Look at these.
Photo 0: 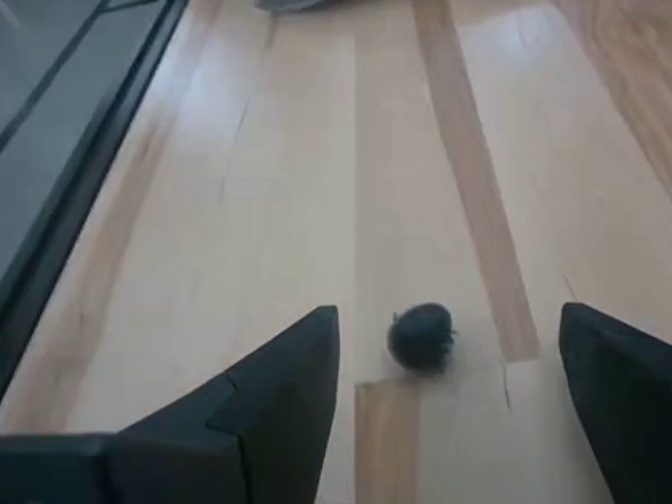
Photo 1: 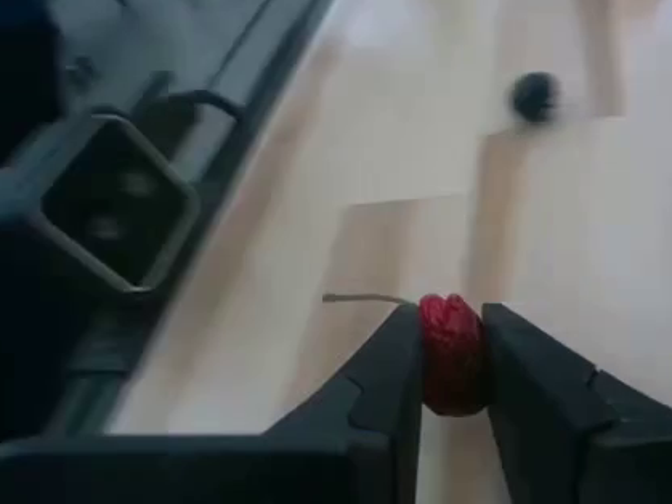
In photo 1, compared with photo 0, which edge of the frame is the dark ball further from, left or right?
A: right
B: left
B

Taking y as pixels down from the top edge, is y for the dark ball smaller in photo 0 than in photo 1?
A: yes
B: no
B

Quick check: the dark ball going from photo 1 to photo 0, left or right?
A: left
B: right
A

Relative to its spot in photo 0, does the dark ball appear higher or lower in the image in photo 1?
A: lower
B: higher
B

